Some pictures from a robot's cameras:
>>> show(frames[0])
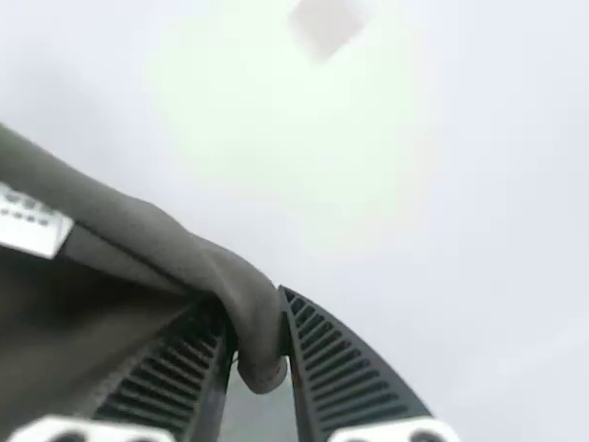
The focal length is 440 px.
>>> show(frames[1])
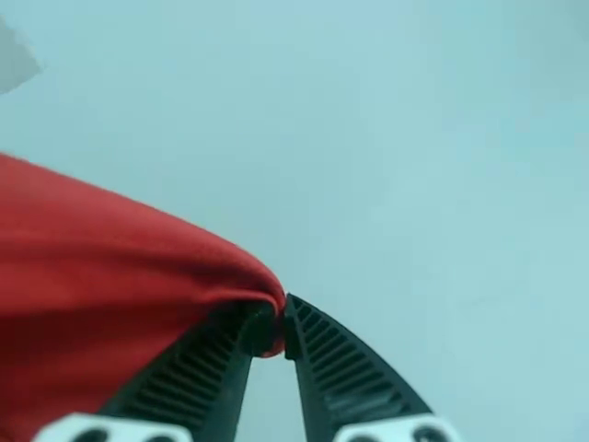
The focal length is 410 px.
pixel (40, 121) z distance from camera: 0.385 m.
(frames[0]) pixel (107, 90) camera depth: 0.487 m.
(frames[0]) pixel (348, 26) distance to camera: 0.453 m.
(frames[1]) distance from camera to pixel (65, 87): 0.389 m.
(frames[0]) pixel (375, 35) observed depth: 0.449 m.
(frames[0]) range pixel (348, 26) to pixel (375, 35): 0.030 m.
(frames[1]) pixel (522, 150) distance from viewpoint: 0.469 m.
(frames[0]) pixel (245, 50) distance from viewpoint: 0.467 m.
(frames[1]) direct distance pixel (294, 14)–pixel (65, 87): 0.233 m.
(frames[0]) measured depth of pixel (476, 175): 0.421 m.
